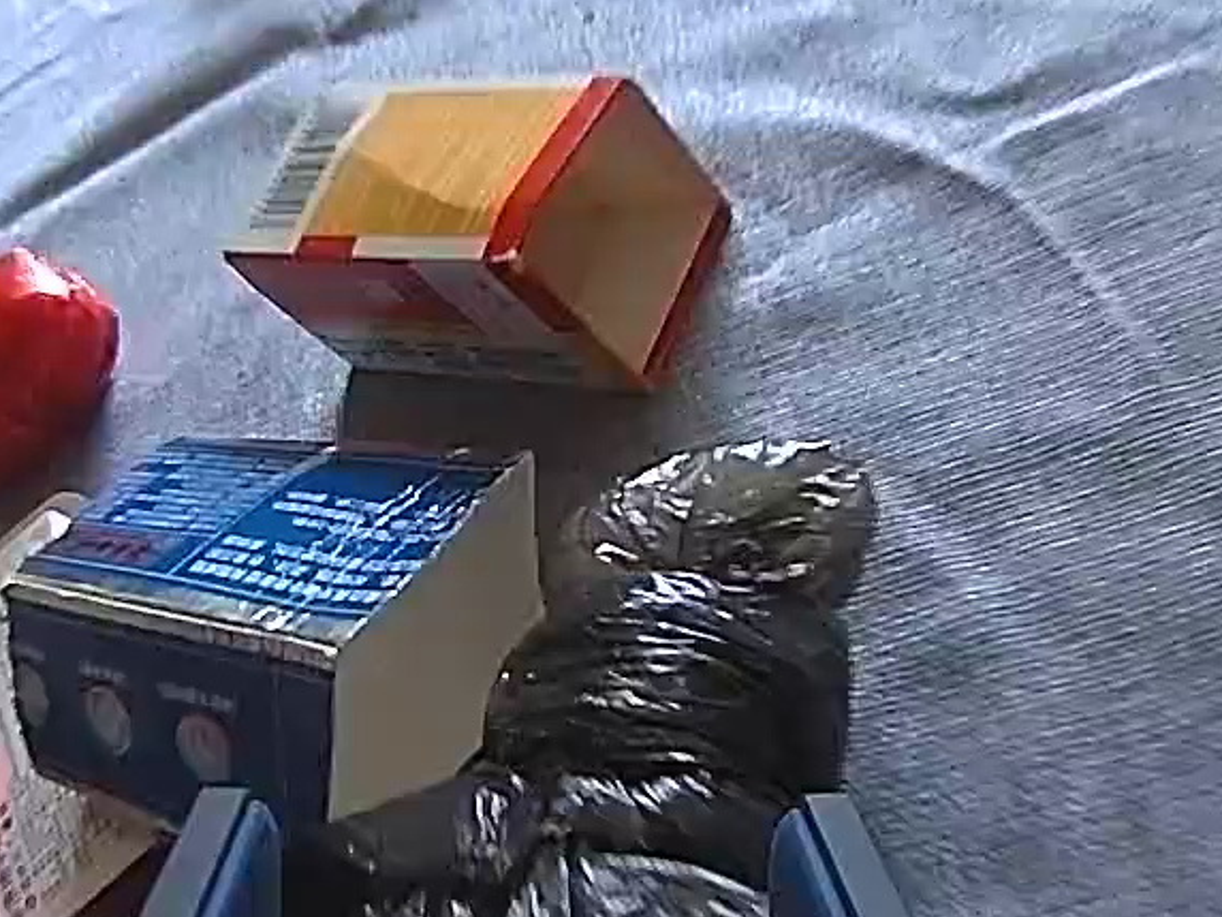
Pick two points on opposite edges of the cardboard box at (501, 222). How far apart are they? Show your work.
Actual size ≈ 9.2 cm
Edges: (261, 202), (721, 241)
Size in pixels = √((721 - 261)² + (241 - 202)²) = 462 px
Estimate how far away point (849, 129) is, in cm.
25.4
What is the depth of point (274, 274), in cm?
25.9
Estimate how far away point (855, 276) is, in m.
0.23
